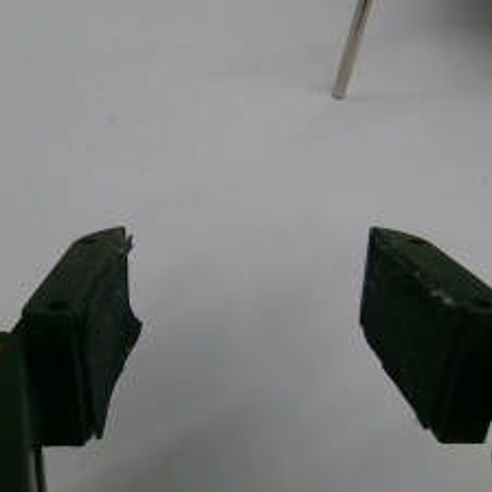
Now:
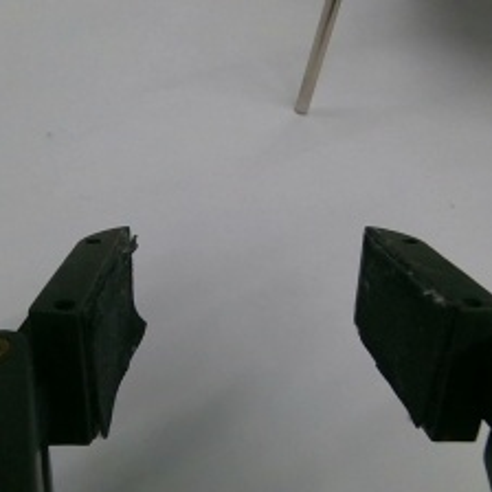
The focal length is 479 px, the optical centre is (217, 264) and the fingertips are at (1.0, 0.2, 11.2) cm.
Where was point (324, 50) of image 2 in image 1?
[358, 43]
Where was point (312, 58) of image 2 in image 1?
[348, 49]
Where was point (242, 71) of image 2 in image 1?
[282, 62]
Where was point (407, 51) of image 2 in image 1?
[440, 41]
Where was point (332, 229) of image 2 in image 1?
[355, 217]
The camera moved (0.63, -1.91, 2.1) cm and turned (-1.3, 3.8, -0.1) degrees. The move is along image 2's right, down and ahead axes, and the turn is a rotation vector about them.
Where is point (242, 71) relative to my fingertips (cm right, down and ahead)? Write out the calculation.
In image 1: (282, 62)
Lens distortion: small
Without the rotation = (282, 62) rotated by (1.3, -3.8, 0.1) degrees = (251, 51)
Shift in y = 51 − 71 = -20 px
Pixels from centre = 51 − 264 = -213 px
Depth = (focal length × move down − pixels from centre × move ahead) ÷ shift = (479 × (-1.91) − (-213) × 2.1) ÷ (-20) = (-914.89 − (-447.3)) ÷ (-20) = -467.59 ÷ (-20) = 23.4 cm
Right of the camera = (x − centre x) × depth ÷ focal length = (242 − 217) × 23.4 ÷ 479 = 1.2 cm
Down from the camera = (y − centre y) × depth ÷ focal length = (71 − 264) × 23.4 ÷ 479 = -9.4 cm
From the fingertips = (right, down, depth) − fingertips = (1.2, -9.4, 23.4) − (1.0, 0.2, 11.2) = (0.2, -9.6, 12.2) cm
Is that point where the fingertips would close? no
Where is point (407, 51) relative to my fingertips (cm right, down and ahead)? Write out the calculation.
In image 1: (440, 41)
Lens distortion: small
Without the rotation = (440, 41) rotated by (1.3, -3.8, 0.1) degrees = (405, 34)
Shift in y = 34 − 51 = -17 px
Pixels from centre = 34 − 264 = -230 px
Depth = (focal length × move down − pixels from centre × move ahead) ÷ shift = (479 × (-1.91) − (-230) × 2.1) ÷ (-17) = (-914.89 − (-483)) ÷ (-17) = -431.89 ÷ (-17) = 25.4 cm
Right of the camera ≈ 10.2 cm
Down from the camera ≈ -11.4 cm
From the fingertips = (right, down, depth) − fingertips = (10.2, -11.4, 25.4) − (1.0, 0.2, 11.2) = (9.2, -11.6, 14.2) cm
Is that point where the fingertips would close? no
